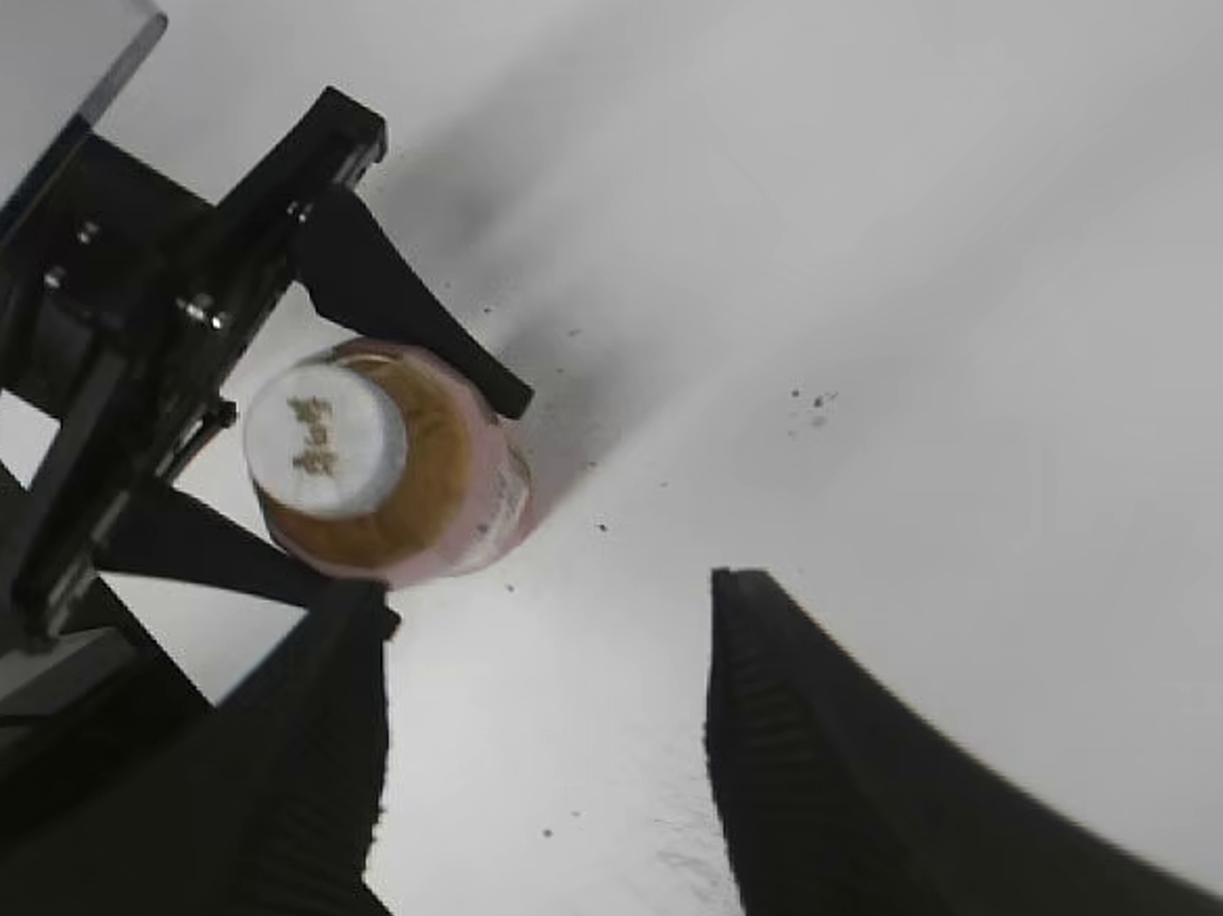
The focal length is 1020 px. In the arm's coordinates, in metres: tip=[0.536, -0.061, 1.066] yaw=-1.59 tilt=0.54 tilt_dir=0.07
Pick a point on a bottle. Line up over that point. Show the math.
Bottle: at (460, 502)
Going straight down, the gripper lands at: (573, 581)
Gap right in the picture ≈ -0.023 m
Gap up in the picture ≈ 0.023 m
Picture right, in the arm's axes = (cos(yaw), sin(yaw)) = (cos(-1.59), sin(-1.59)) = (-0.019, -1.000)
Picture up, in the arm's axes = (-sin(yaw), cos(yaw)) = (1.000, -0.019)
Move = gap right × picture right + gap up × picture up = -0.023 × (-0.019, -1.000) + 0.023 × (1.000, -0.019) = (0.023, 0.023) m
Goal = tip + move = (0.536, -0.061) + (0.023, 0.023) = (0.559, -0.038) m
Length of the move = √(0.023² + 0.023²) = 0.033 m
Lined up before the move (within 0.02 m)? 0.033 ≥ 0.02, so no
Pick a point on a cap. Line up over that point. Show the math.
Cap: at (325, 438)
Going straight down, the gripper lands at: (573, 581)
Gap right in the picture ≈ -0.046 m
Gap up in the picture ≈ 0.034 m
Picture right, in the arm's axes = (cos(yaw), sin(yaw)) = (cos(-1.59), sin(-1.59)) = (-0.019, -1.000)
Picture up, in the arm's axes = (-sin(yaw), cos(yaw)) = (1.000, -0.019)
Move = gap right × picture right + gap up × picture up = -0.046 × (-0.019, -1.000) + 0.034 × (1.000, -0.019) = (0.035, 0.045) m
Goal = tip + move = (0.536, -0.061) + (0.035, 0.045) = (0.571, -0.016) m
Length of the move = √(0.035² + 0.045²) = 0.057 m
Lined up before the move (within 0.02 m)? 0.057 ≥ 0.02, so no
